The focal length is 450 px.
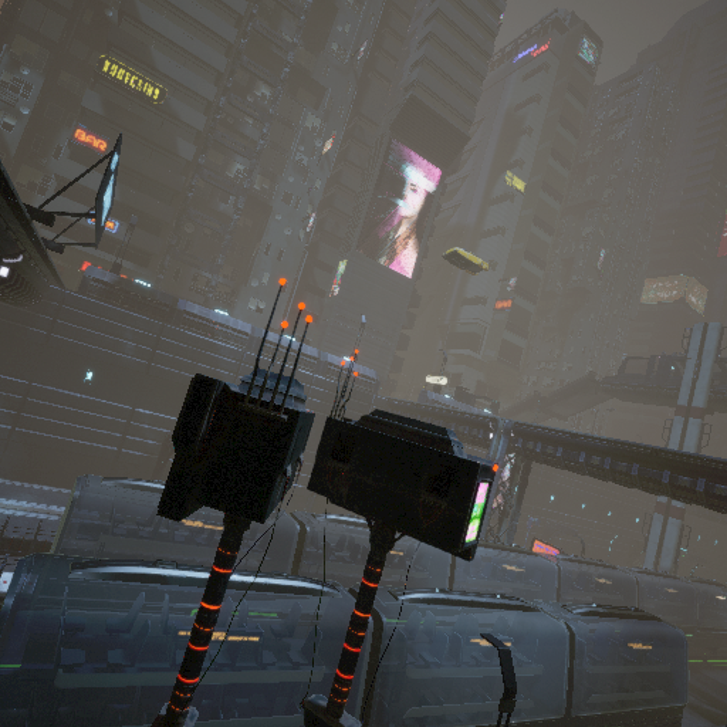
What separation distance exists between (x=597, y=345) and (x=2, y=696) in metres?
85.2

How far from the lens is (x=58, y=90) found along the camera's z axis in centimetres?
3707

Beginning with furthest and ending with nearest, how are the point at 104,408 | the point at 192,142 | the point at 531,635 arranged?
the point at 192,142 > the point at 104,408 > the point at 531,635

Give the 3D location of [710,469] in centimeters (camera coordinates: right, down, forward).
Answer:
(1446, 443, 1966)

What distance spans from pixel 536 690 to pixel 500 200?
74.0 metres

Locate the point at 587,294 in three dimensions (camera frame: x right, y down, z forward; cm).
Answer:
(3905, -1205, 8155)

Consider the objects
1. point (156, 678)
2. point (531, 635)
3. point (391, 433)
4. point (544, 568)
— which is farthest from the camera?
point (544, 568)

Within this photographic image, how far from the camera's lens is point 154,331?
99.0ft

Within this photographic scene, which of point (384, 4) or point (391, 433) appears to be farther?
point (384, 4)

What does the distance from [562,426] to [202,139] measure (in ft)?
222

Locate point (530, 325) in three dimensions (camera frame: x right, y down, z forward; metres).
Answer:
(26.80, -6.05, 74.67)

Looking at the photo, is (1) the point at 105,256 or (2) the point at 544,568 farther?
(1) the point at 105,256

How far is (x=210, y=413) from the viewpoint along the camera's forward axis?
4686mm

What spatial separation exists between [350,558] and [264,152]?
41.7 meters

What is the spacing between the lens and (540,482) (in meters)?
51.4

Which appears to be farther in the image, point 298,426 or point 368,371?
point 368,371

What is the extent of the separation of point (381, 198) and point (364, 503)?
73.7m

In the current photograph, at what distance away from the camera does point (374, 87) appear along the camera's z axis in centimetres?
5462

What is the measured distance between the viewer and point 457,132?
5403cm

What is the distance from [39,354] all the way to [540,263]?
2756 inches

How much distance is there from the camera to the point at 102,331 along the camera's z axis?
28.6 metres

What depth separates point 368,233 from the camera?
7361 centimetres

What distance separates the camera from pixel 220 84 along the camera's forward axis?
4330 centimetres
